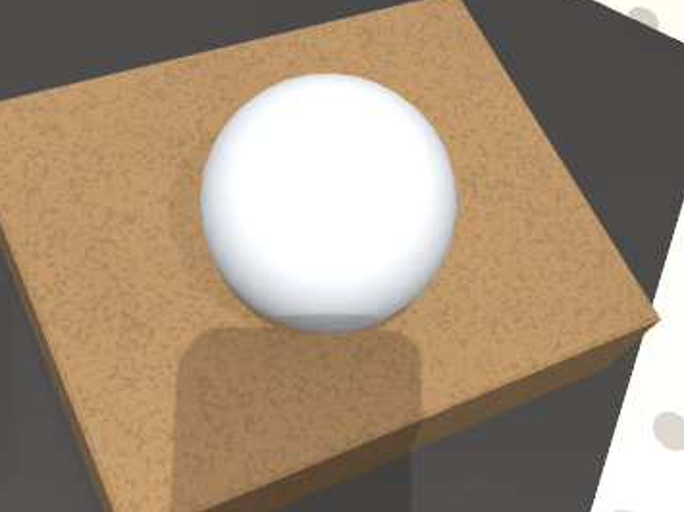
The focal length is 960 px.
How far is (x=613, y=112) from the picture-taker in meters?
0.234

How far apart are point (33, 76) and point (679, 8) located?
0.164 meters

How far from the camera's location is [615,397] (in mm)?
196

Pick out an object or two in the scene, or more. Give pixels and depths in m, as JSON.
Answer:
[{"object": "ball", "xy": [328, 203], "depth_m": 0.131}, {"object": "box", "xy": [234, 380], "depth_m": 0.155}]

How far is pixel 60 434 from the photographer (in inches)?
6.73

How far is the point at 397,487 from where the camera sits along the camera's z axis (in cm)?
17.8

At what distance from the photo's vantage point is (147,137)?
174 mm

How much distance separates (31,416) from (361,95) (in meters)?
0.085

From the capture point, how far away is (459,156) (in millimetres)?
186

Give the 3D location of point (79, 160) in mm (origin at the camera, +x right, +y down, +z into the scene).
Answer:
(-46, -16, 169)

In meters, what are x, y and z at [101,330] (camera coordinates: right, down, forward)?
(-0.039, 0.012, 0.155)

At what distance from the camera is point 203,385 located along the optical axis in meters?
0.154

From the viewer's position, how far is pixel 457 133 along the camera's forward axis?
18.9 cm
